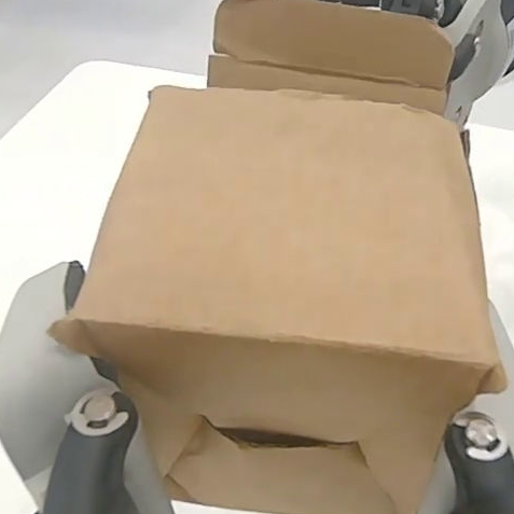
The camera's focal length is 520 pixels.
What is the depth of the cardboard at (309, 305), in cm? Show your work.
Real span ≈ 7.3 cm
Edge pixels: (87, 279), (491, 327)
Span in pixels = √((491 − 87)² + (327 − 279)²) = 407 px
Depth = focal length × real span / span in pixels = 520 × 7.3 / 407 = 9.3 cm
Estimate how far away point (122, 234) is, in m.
0.100
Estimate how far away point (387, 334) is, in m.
0.087
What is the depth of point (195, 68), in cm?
197.6
